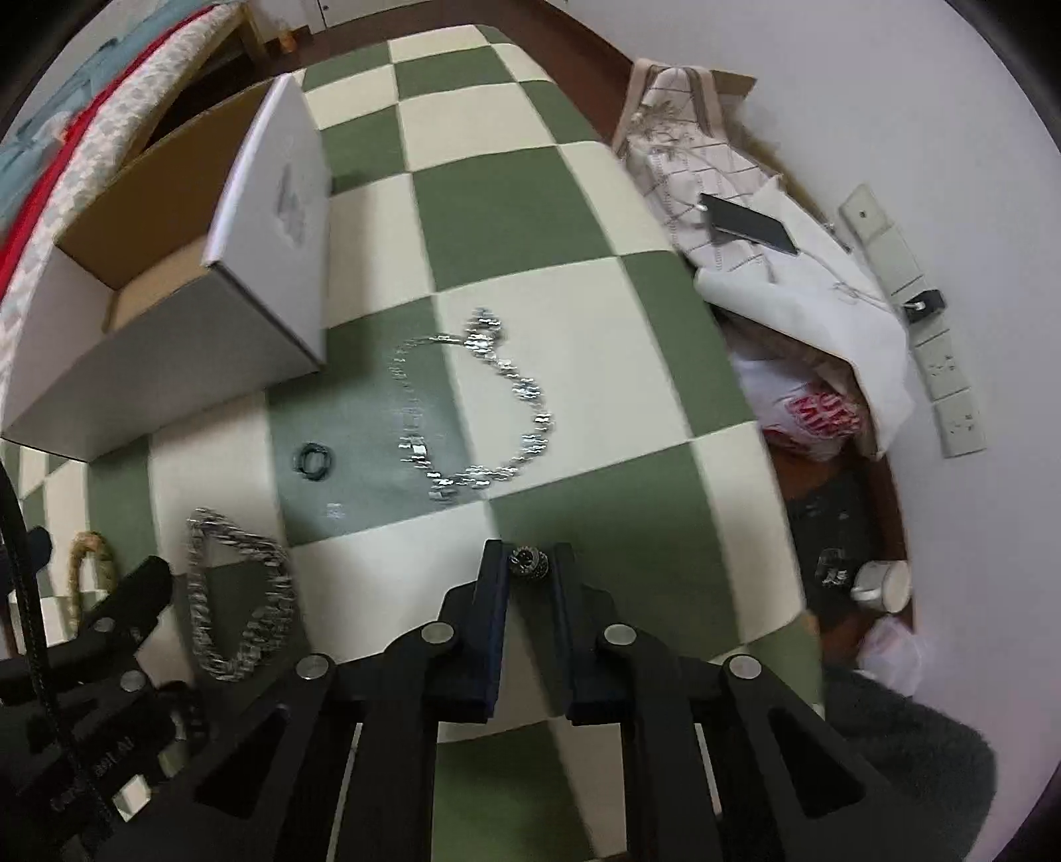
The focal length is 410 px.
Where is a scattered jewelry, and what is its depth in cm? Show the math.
Location: (484, 333)
Edge pixels: (402, 434), (531, 378)
Apparent size = √((531 − 402)² + (434 − 378)²) = 141 px
Real size ≈ 4.9 cm
Distance = focal length × real size / apparent size = 410 × 4.9 / 141 = 14.2 cm
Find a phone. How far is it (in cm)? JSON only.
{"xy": [731, 219], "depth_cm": 44.5}
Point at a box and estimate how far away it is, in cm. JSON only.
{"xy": [237, 219], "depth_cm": 7.6}
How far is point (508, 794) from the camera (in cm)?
11.2
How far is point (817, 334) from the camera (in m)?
0.366
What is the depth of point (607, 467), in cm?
13.7
